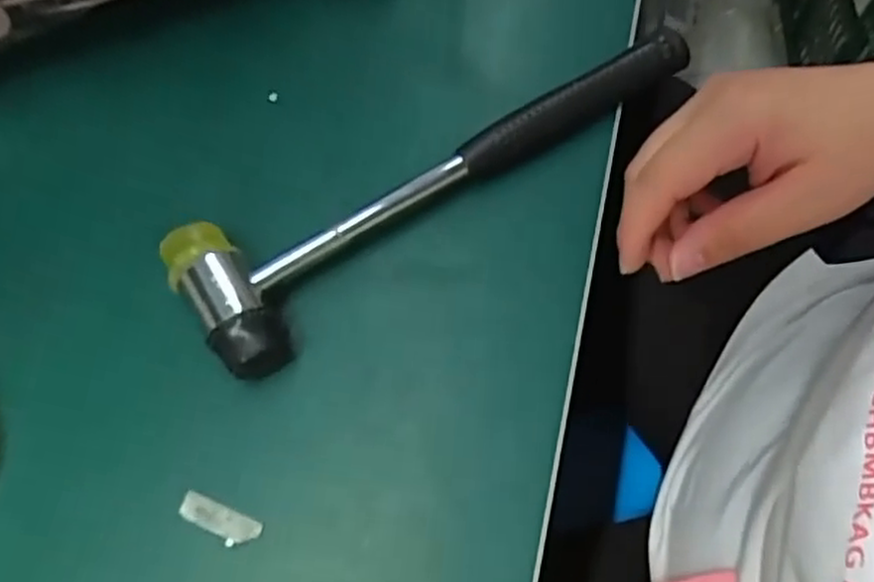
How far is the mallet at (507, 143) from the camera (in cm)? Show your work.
Opposite edges: (168, 280), (685, 67)
Actual span ≈ 26.2 cm
Span in the image = sqrt((685 - 168)^2 + (280 - 67)^2) = 559 px
Focal length ≈ 750 px
Distance from the camera = focal length * actual span / span in the image = 750 * 26.2 / 559 = 35.2 cm
